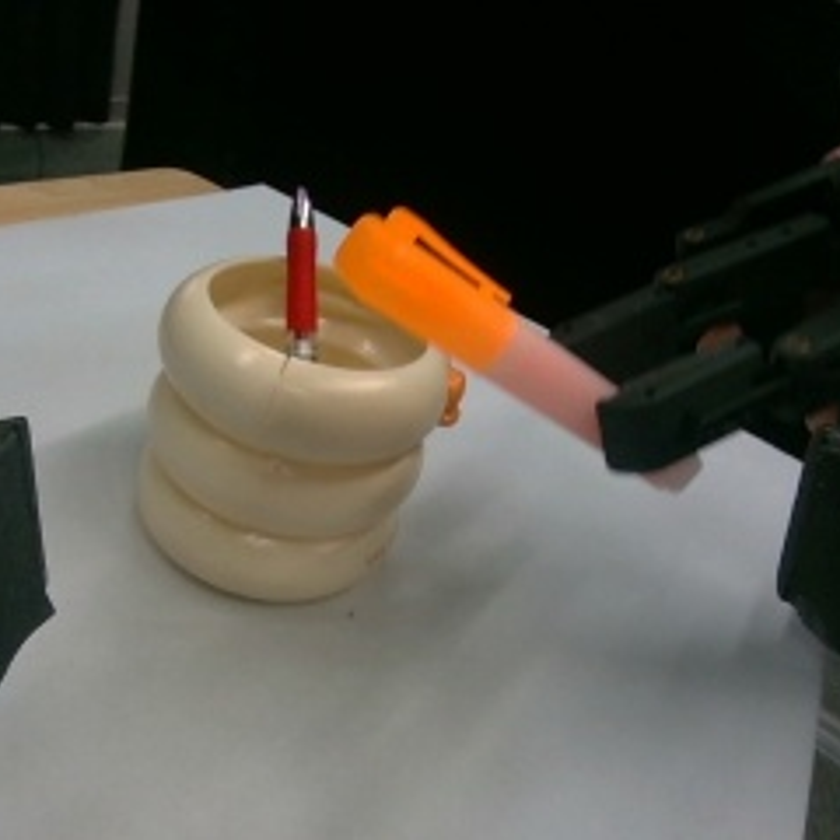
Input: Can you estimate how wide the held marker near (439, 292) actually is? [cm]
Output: 1.9
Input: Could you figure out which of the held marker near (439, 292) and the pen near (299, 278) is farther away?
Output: pen
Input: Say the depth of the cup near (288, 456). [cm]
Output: 23.8
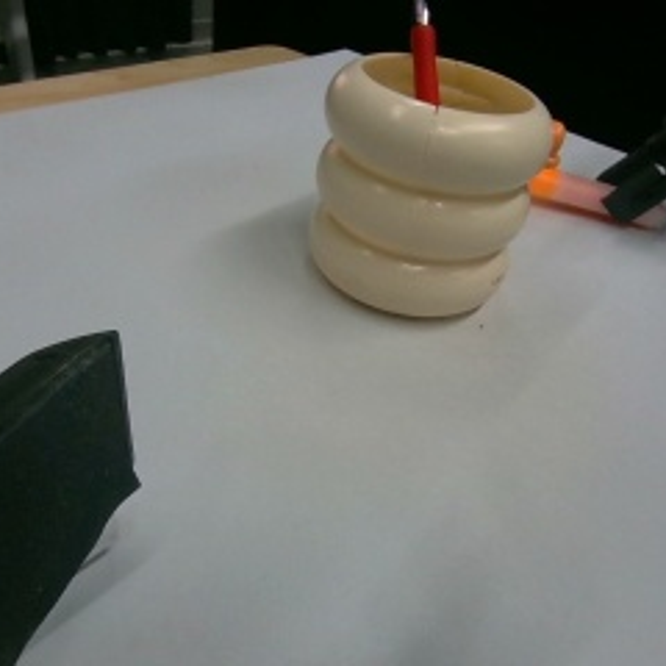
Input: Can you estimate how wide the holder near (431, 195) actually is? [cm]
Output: 9.5
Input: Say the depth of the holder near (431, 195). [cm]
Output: 25.1
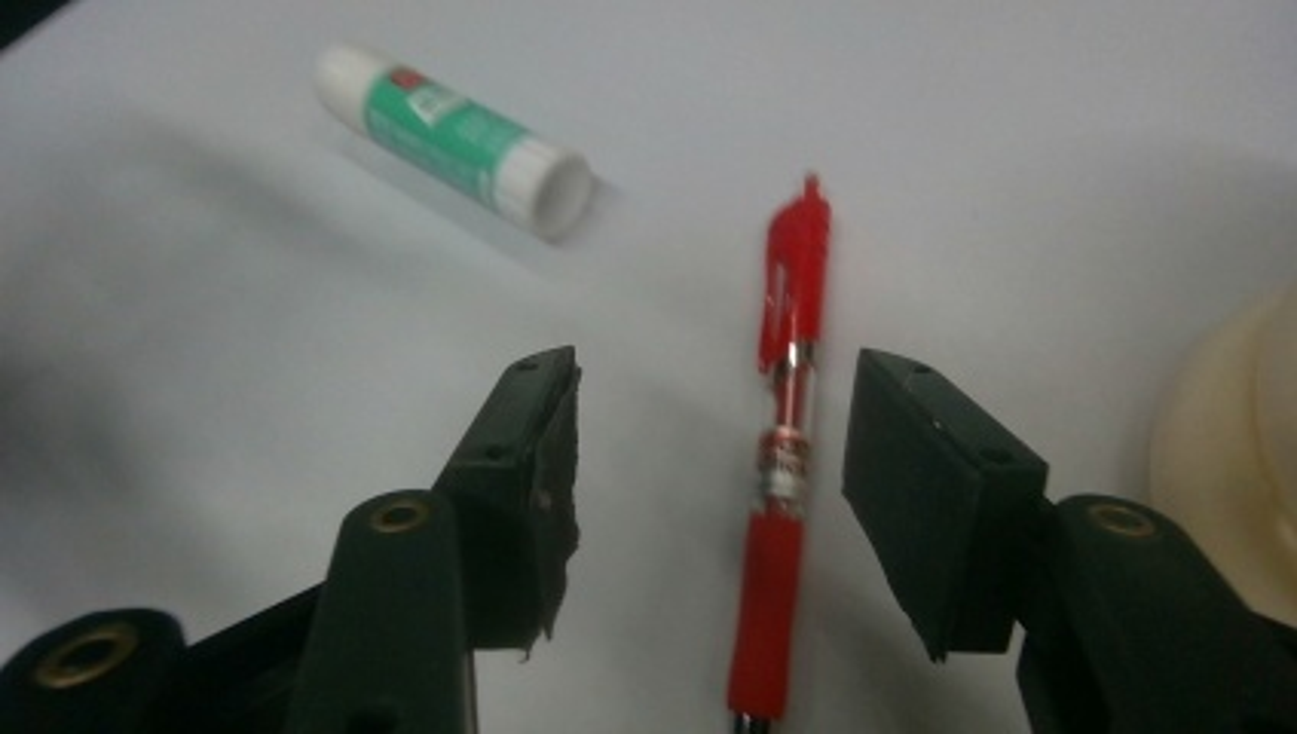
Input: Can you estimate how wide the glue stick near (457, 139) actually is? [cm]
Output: 2.5
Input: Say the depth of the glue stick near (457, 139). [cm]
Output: 18.5
